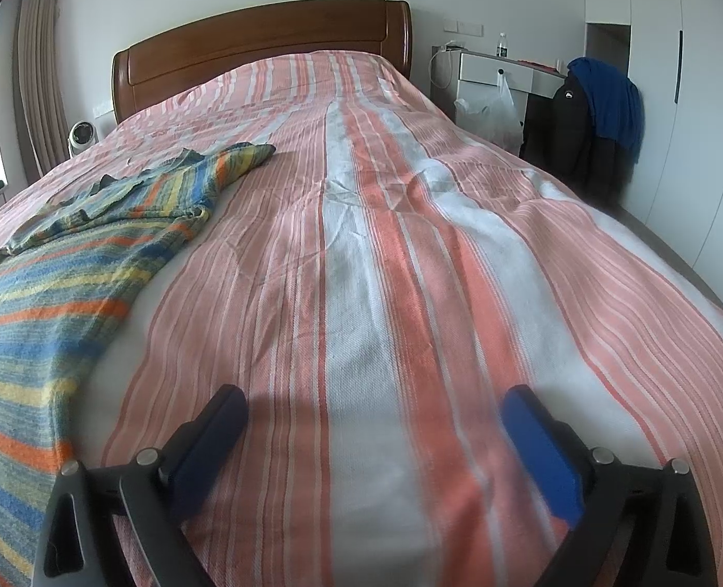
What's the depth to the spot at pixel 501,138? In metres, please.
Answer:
1.39
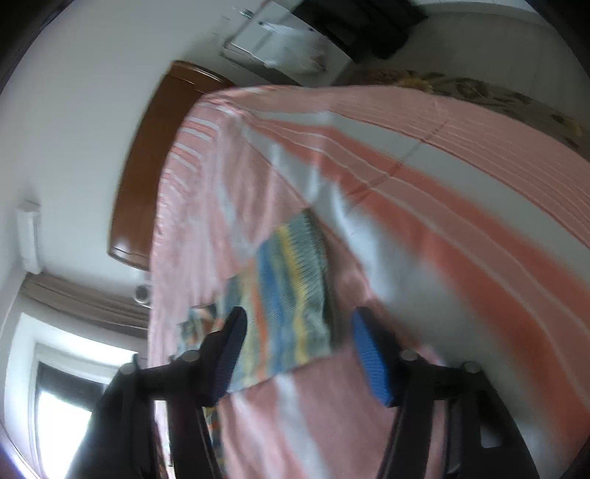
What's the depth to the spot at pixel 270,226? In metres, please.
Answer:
0.22
